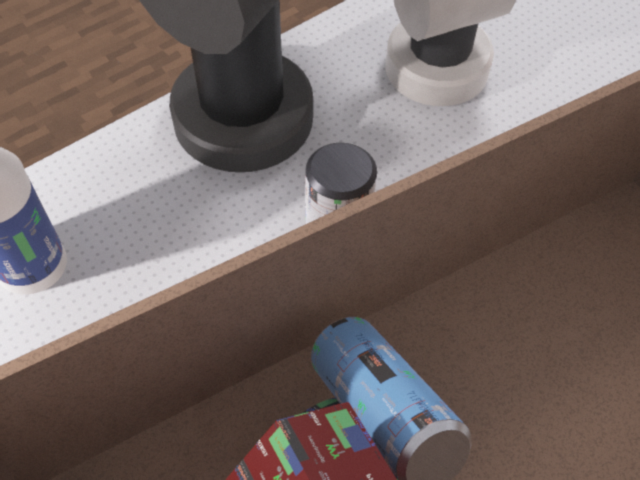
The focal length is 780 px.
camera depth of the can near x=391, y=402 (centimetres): 48.6
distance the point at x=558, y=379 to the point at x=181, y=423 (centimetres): 30.0
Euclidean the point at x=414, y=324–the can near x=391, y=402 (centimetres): 17.2
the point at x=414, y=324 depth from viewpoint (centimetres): 65.2
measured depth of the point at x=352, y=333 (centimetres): 54.9
